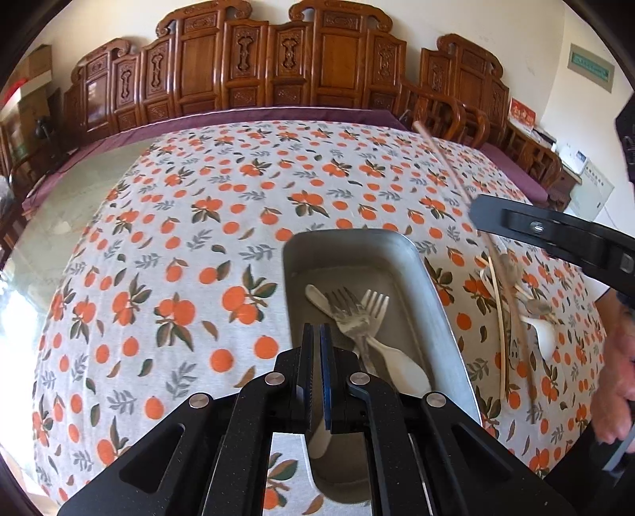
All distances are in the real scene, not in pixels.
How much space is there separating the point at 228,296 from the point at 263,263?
52 mm

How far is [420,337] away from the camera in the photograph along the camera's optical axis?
0.21 meters

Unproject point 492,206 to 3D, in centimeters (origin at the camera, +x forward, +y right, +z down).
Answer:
(9.6, 8.7, -3.2)

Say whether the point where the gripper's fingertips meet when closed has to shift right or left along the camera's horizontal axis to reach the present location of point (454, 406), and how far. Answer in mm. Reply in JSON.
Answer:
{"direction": "right", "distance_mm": 44}

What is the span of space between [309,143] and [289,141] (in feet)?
0.14

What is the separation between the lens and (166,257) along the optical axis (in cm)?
24.8

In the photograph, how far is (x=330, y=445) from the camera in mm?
152

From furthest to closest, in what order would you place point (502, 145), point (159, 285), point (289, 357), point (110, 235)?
1. point (502, 145)
2. point (110, 235)
3. point (159, 285)
4. point (289, 357)

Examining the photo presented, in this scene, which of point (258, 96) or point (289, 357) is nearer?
point (289, 357)

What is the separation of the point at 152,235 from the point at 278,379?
0.958 ft

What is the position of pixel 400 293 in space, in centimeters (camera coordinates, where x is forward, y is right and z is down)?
(24.1, 8.5, 2.4)

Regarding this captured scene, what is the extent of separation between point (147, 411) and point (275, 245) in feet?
0.72

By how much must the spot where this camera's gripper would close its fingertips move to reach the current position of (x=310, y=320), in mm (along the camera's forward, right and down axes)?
(88, -6, 11)

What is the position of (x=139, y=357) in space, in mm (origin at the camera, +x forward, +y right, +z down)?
(175, -168, 82)

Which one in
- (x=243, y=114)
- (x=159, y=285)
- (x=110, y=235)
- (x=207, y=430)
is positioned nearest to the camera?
(x=207, y=430)

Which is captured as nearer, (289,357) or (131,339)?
(289,357)

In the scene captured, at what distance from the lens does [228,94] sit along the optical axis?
920 millimetres

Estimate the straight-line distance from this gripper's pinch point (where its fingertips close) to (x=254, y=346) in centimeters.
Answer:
9.3

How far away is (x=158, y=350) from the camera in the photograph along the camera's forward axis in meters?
0.18

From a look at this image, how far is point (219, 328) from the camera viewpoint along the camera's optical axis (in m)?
0.20

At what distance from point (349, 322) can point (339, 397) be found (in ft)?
0.44

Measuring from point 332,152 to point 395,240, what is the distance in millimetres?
288

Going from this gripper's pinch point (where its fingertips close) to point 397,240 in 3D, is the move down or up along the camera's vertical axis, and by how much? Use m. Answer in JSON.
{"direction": "up", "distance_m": 0.063}

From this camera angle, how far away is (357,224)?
0.31 meters

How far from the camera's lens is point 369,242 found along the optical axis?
0.23m

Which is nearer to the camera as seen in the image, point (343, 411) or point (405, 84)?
point (343, 411)

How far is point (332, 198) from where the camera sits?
0.34 m
